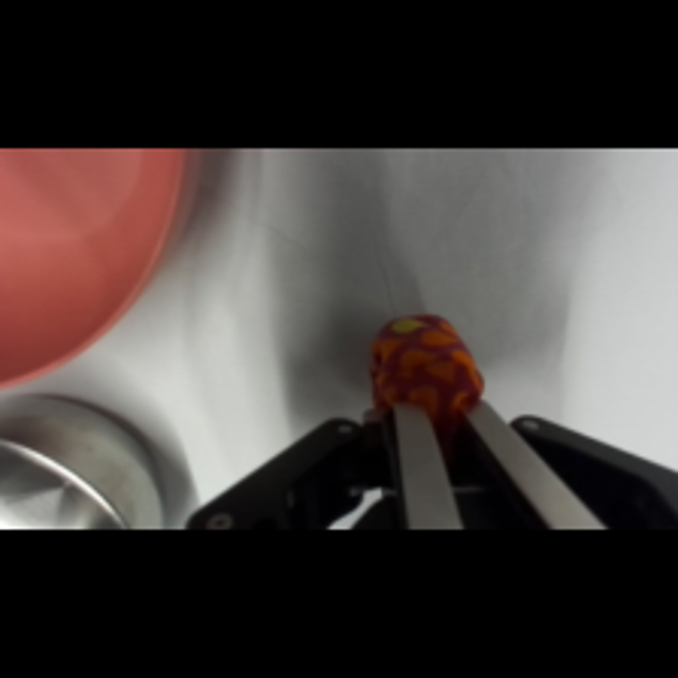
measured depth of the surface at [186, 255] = 15.4 cm.
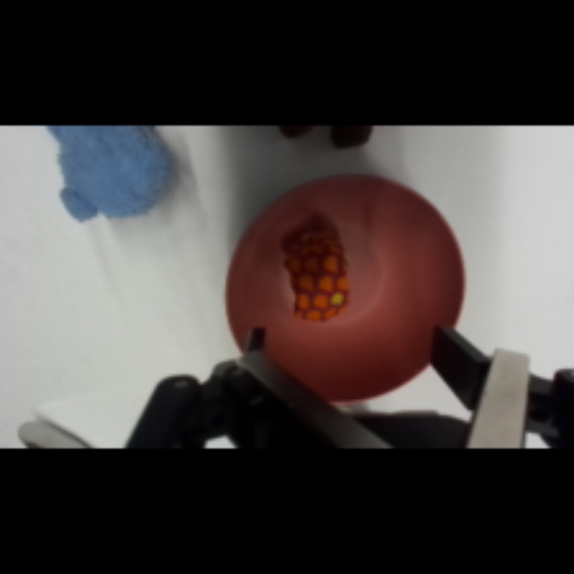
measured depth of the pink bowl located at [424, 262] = 24.6 cm.
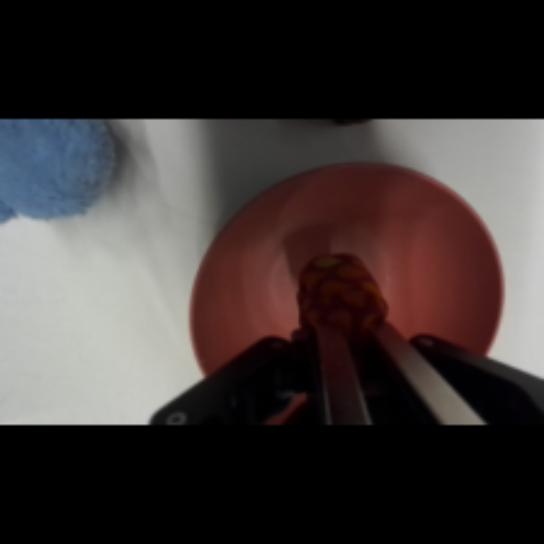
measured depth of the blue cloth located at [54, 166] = 13.0 cm.
